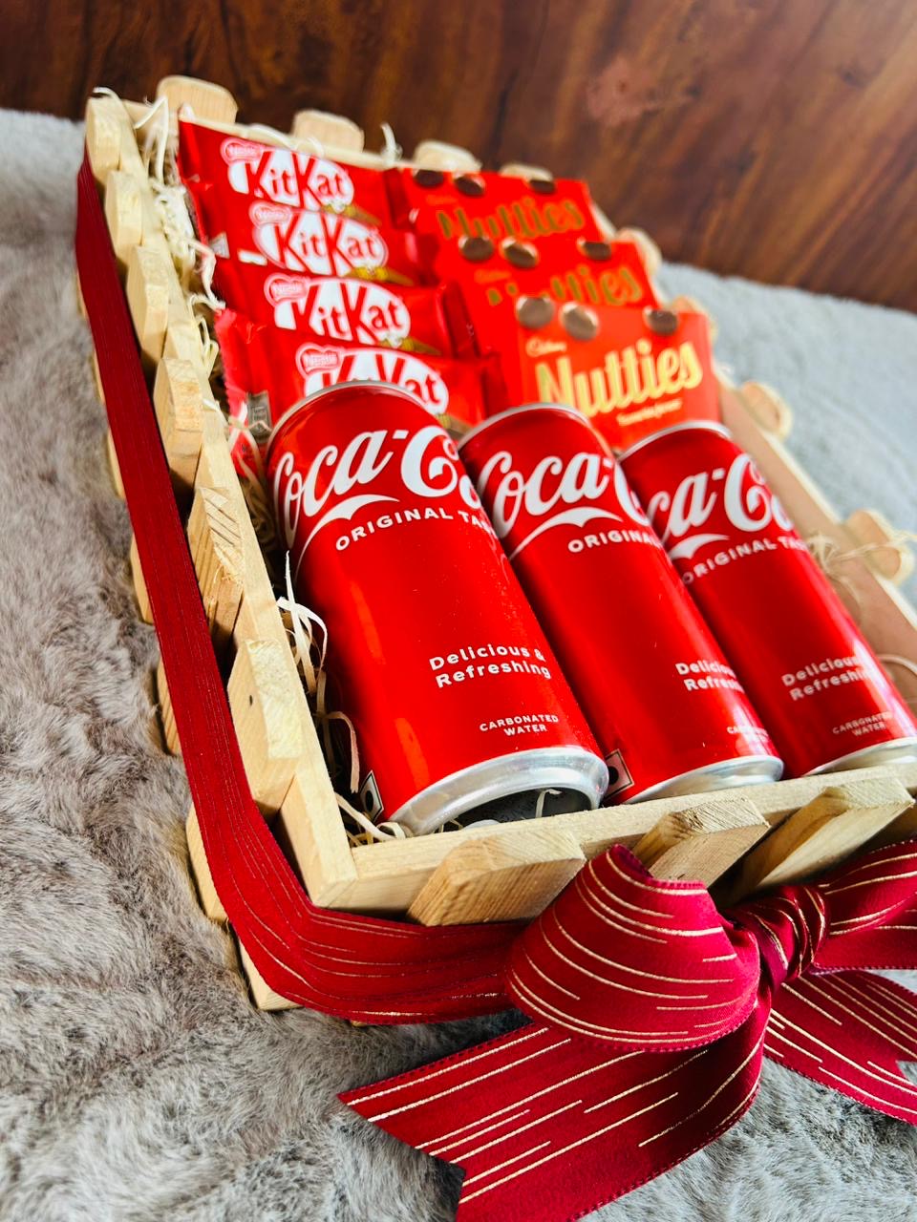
### How far into the scene is the red coca-cola can @ (420, 615), counting from the camera (centimetres)? Just the number.
45.2

### How far into the scene is the nutties wrapper @ (607, 366), counting from the camera (centimetres)? Just the number.
59.5

### How far into the scene is the kitkat chocolate bar @ (328, 363), counting from the camera (centimetres)? Just the number.
54.6

